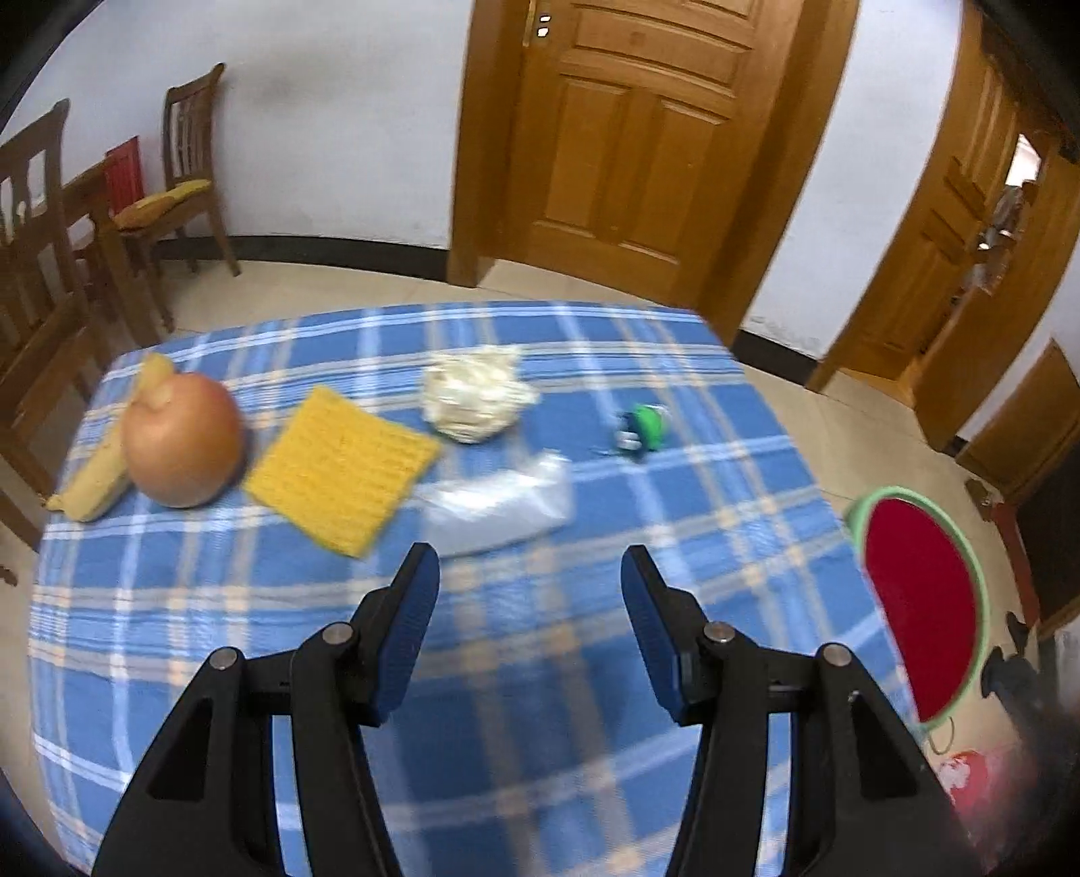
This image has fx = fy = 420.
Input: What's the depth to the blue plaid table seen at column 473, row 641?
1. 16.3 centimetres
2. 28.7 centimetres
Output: 1. 16.3 centimetres
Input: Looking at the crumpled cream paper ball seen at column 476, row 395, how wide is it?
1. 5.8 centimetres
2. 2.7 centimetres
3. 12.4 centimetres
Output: 1. 5.8 centimetres
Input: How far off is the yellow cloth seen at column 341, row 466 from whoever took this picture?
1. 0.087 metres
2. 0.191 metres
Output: 2. 0.191 metres
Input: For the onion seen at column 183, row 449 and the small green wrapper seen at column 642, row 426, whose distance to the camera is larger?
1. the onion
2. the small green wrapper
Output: 2. the small green wrapper
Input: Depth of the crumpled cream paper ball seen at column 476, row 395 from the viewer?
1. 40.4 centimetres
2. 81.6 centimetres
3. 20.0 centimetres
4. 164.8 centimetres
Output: 3. 20.0 centimetres
